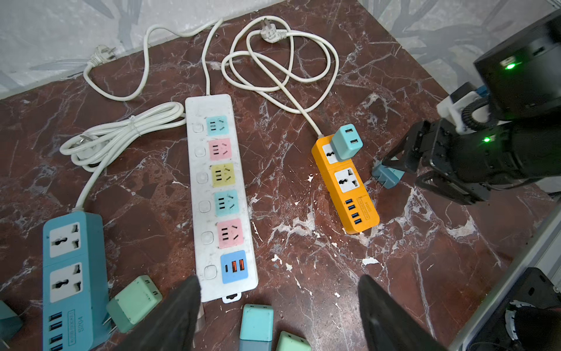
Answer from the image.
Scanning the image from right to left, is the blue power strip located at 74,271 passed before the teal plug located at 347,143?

no

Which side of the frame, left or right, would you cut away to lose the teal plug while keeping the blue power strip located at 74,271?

right

